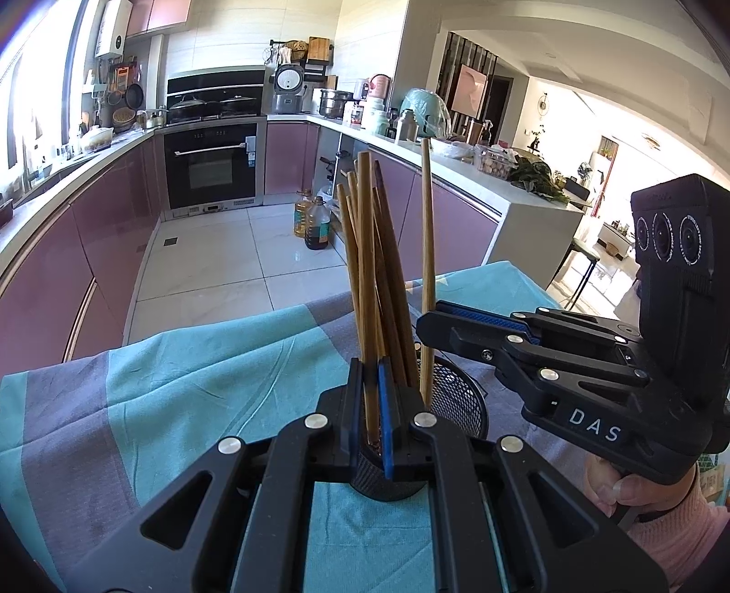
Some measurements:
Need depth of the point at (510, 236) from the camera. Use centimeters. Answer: Roughly 71.8 centimeters from the viewpoint.
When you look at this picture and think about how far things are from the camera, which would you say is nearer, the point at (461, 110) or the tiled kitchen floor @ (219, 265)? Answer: I'd say the tiled kitchen floor @ (219, 265).
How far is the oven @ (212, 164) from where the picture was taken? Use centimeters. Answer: The oven @ (212, 164) sits about 181.0 centimeters away.
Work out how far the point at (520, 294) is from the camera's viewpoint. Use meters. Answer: 0.451 meters from the camera.
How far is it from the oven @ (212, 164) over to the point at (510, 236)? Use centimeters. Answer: ~215.2 centimeters
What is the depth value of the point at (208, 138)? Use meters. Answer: About 1.651 meters.
